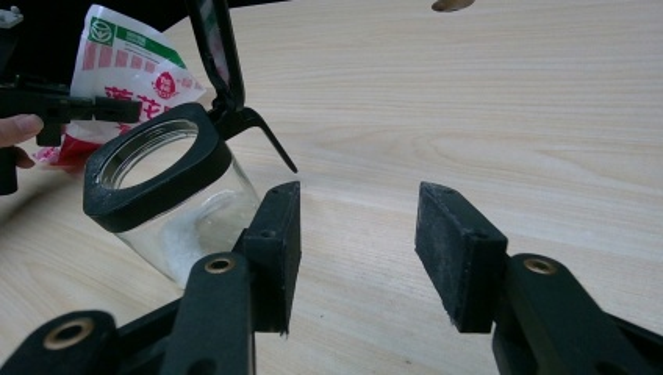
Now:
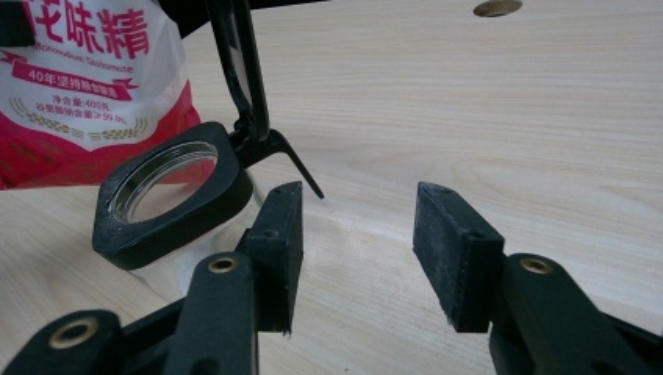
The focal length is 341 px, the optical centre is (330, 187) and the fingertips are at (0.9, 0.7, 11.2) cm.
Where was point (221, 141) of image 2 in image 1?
[200, 118]
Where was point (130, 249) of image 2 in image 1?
[120, 210]
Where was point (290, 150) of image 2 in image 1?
[264, 126]
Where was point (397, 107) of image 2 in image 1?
[364, 93]
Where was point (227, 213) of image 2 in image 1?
[209, 177]
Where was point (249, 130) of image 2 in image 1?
[226, 105]
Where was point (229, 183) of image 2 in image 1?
[209, 151]
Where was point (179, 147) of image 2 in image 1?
[162, 125]
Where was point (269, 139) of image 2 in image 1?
[245, 114]
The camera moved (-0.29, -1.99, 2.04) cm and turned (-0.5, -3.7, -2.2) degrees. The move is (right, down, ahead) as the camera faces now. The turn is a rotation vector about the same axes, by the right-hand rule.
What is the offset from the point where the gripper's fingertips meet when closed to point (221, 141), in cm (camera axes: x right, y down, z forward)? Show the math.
Match in image 1: (200, 118)
Lens distortion: small
Without the rotation = (200, 118) rotated by (0.5, 3.7, 2.2) degrees = (227, 112)
Parallax in y = 112 - 141 = -29 px
Pixels from centre = 112 - 187 = -75 px
Depth = (focal length * move down - pixels from centre * move ahead) / parallax = (341 * (-1.99) - (-75) * 2.04) / (-29) = (-678.59 - (-153)) / (-29) = -525.59 / (-29) = 18.1 cm
Right of the camera = (x - centre x) * depth / focal length = (221 - 330) * 18.1 / 341 = -5.8 cm
Down from the camera = (y - centre y) * depth / focal length = (141 - 187) * 18.1 / 341 = -2.4 cm
Offset = (right, down, depth) - fingertips = (-5.8, -2.4, 18.1) - (0.9, 0.7, 11.2) = (-6.7, -3.1, 6.9) cm
Between the fingers? no
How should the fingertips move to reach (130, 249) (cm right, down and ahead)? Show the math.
Match in image 1: (120, 210)
Lens distortion: small
Without the rotation = (120, 210) rotated by (0.5, 3.7, 2.2) degrees = (149, 199)
Parallax in y = 199 - 249 = -50 px
Pixels from centre = 199 - 187 = 12 px
Depth = (focal length * move down - pixels from centre * move ahead) / parallax = (341 * (-1.99) - 12 * 2.04) / (-50) = (-678.59 - 24.48) / (-50) = -703.07 / (-50) = 14.1 cm
Right of the camera = (x - centre x) * depth / focal length = (130 - 330) * 14.1 / 341 = -8.3 cm
Down from the camera = (y - centre y) * depth / focal length = (249 - 187) * 14.1 / 341 = 2.6 cm
Offset = (right, down, depth) - fingertips = (-8.3, 2.6, 14.1) - (0.9, 0.7, 11.2) = (-9.2, 1.9, 2.9) cm
Between the fingers? no
